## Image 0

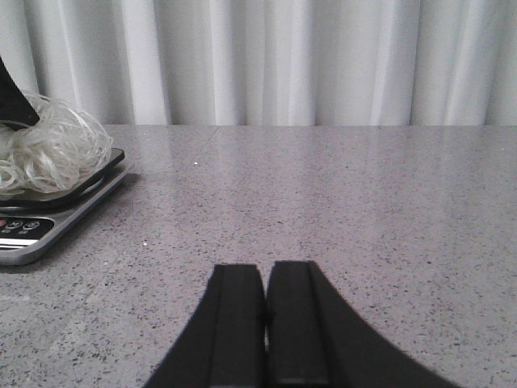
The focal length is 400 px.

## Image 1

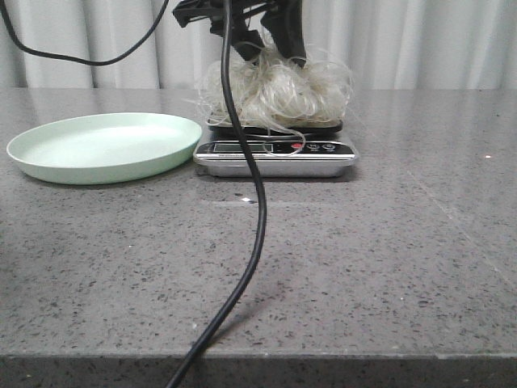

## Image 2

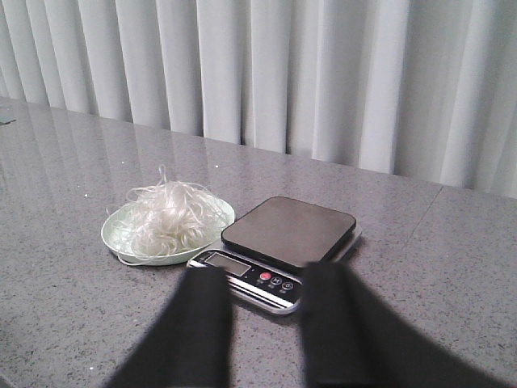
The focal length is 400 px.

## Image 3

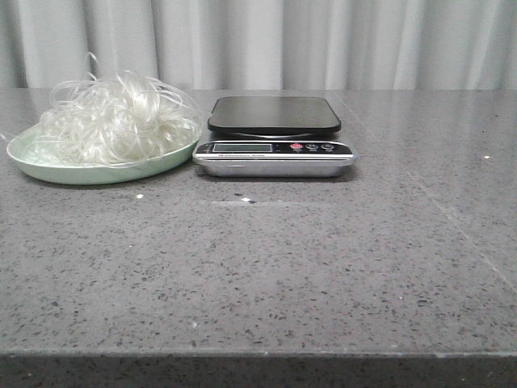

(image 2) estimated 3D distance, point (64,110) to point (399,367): 142.2 cm
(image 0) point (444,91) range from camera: 66.7 cm
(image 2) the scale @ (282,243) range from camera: 47.8 cm
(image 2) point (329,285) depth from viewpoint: 10.0 cm
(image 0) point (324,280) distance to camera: 9.6 cm
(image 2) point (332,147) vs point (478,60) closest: point (478,60)
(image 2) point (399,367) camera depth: 6.8 cm
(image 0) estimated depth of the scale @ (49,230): 31.5 cm
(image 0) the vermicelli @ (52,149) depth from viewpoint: 33.4 cm
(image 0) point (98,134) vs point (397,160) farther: point (397,160)
